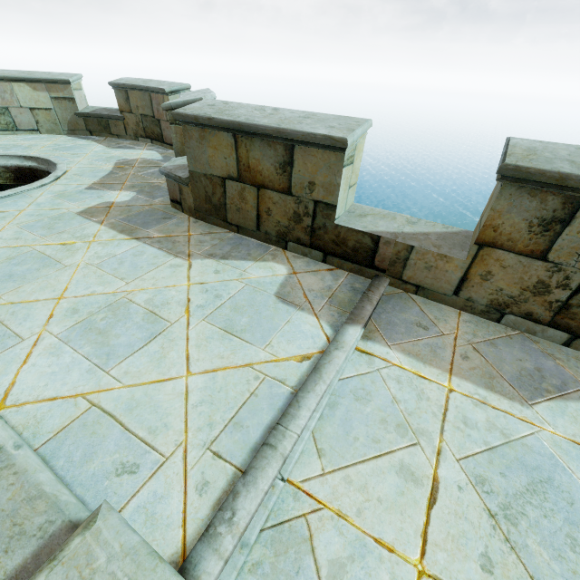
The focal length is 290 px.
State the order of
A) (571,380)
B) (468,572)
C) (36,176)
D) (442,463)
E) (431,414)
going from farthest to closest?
(36,176), (571,380), (431,414), (442,463), (468,572)

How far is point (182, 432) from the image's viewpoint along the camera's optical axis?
1.93 m

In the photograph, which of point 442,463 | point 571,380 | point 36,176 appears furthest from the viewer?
point 36,176

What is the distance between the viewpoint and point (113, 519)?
1.24m

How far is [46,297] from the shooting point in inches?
115

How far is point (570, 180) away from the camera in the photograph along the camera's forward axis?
212cm

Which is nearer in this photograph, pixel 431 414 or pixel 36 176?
pixel 431 414

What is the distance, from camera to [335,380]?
224 centimetres

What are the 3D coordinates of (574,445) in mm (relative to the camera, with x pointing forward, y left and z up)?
(2000, -1959, -1072)

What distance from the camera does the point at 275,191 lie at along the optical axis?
3562 millimetres

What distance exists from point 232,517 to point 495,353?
2518mm

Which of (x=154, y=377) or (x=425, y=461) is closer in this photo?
(x=425, y=461)

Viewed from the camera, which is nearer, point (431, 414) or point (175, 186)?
point (431, 414)

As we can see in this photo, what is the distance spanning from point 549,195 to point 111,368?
3.71 metres

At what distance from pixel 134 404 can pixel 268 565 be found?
1303 mm

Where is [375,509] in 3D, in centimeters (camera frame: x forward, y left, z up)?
(164, -49, -124)

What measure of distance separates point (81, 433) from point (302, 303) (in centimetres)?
206

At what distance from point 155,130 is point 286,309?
7985 millimetres

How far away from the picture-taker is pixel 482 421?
2104 millimetres

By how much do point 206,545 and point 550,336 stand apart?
3.31 m

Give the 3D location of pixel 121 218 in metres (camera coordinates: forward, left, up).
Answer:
(4.46, 2.58, 1.09)

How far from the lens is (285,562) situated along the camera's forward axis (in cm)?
145

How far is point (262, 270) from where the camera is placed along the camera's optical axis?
3523 millimetres
